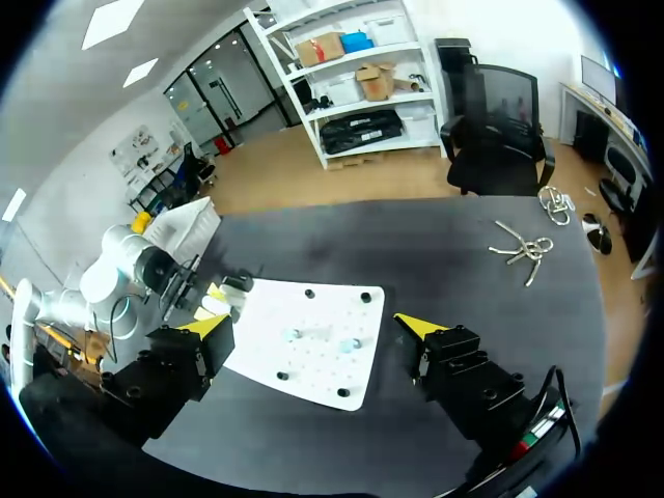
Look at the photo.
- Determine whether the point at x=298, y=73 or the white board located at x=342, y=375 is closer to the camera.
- The white board located at x=342, y=375
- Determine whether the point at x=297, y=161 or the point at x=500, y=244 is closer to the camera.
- The point at x=500, y=244
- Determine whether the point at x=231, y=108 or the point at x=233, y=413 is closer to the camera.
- The point at x=233, y=413
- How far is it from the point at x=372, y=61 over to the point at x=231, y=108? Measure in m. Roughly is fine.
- 3.4 m
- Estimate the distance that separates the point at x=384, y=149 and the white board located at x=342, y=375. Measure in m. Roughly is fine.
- 1.9 m
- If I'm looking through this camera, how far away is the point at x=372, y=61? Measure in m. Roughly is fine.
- 1.3 m
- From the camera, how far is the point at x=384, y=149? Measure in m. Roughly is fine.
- 1.7 m
